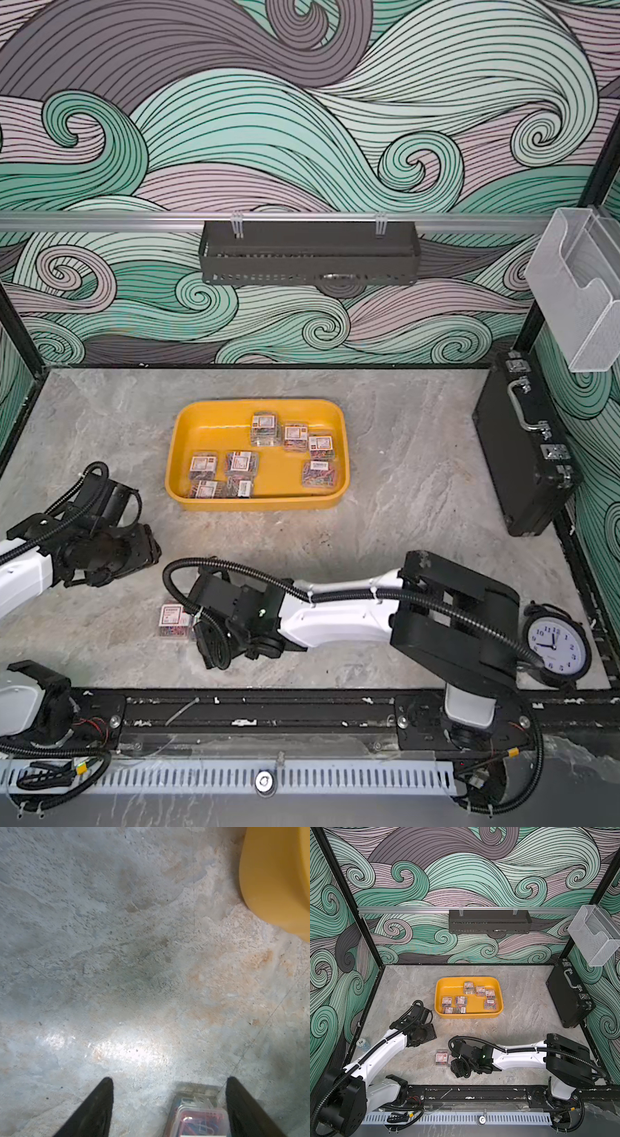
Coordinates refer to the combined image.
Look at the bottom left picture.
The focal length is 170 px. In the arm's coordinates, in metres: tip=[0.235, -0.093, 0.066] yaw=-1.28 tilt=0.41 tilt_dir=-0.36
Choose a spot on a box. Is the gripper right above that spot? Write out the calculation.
Box: pixel (198, 1118)
Where the gripper would land: (151, 1037)
Offset right in the picture ~ 0.041 m
Offset up in the picture ~ -0.075 m
Picture right, in the arm's axes = (cos(yaw), sin(yaw)) = (cos(-1.28), sin(-1.28)) = (0.287, -0.958)
Picture up, in the arm's axes = (-sin(yaw), cos(yaw)) = (0.958, 0.287)
Move = offset right * picture right + offset up * picture up = 0.041 * (0.287, -0.958) + (-0.075) * (0.958, 0.287) = (-0.060, -0.061) m
New position = tip + move = (0.235, -0.093) + (-0.060, -0.061) = (0.175, -0.154) m
Distance to move = sqrt((-0.060)**2 + (-0.061)**2) = 0.086 m
Lined up (within 0.02 m)? 0.086 >= 0.02, so no
